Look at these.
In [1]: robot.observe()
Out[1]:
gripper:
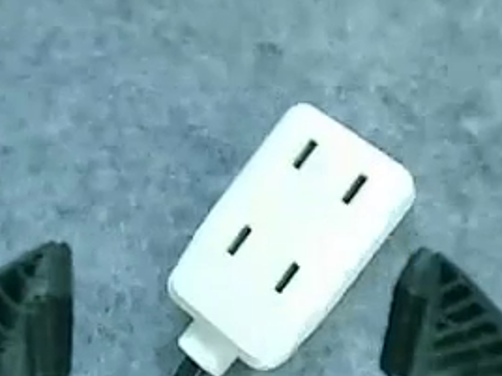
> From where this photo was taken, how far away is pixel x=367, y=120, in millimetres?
195 millimeters.
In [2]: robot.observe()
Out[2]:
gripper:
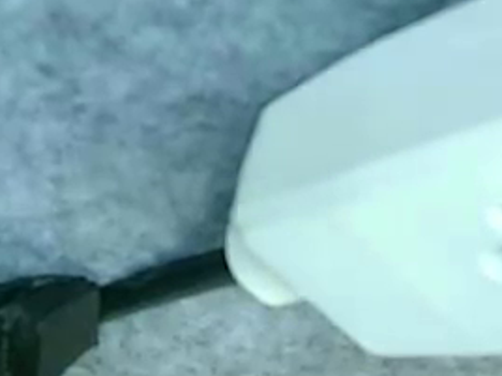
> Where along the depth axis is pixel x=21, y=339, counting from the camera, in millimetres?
95 millimeters.
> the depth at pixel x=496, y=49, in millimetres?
66 millimeters.
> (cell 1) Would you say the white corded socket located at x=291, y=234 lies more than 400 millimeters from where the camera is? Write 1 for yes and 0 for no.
0
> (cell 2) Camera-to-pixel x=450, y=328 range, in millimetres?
82 millimeters.
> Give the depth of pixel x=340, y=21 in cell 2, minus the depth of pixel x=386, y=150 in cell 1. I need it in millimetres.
-113 millimeters.
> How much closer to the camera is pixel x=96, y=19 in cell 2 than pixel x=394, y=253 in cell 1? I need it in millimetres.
108 millimeters.
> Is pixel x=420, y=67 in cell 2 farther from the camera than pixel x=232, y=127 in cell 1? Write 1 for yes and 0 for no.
0
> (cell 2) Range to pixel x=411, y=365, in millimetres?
115 millimeters.
